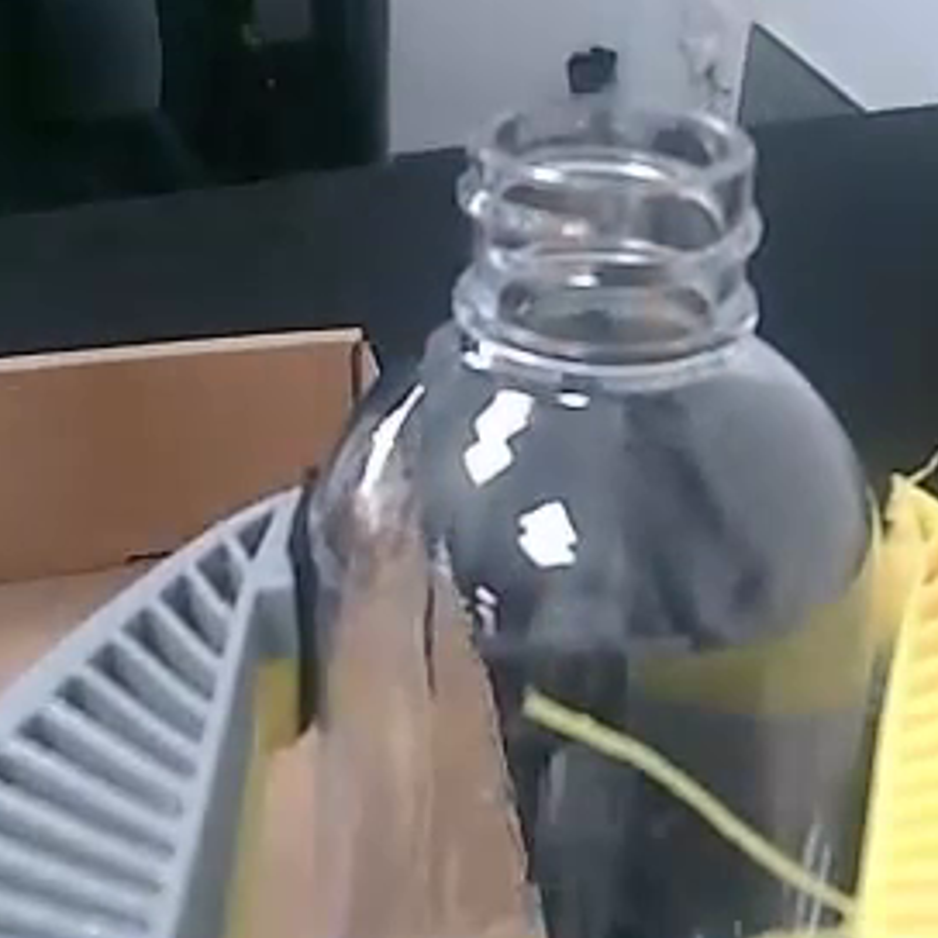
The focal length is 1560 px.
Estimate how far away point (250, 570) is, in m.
0.115
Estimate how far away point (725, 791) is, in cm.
10.3
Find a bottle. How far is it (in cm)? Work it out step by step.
Position in the image: (601, 519)
Opposite edges: (315, 629), (870, 629)
Size in pixels = 870 − 315 = 555 px
Actual size ≈ 3.9 cm
Depth = focal length × actual size ÷ size in pixels = 1560 × 3.9 ÷ 555 = 11.0 cm
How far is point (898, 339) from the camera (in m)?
0.489
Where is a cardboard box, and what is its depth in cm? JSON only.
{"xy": [94, 456], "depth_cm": 32.0}
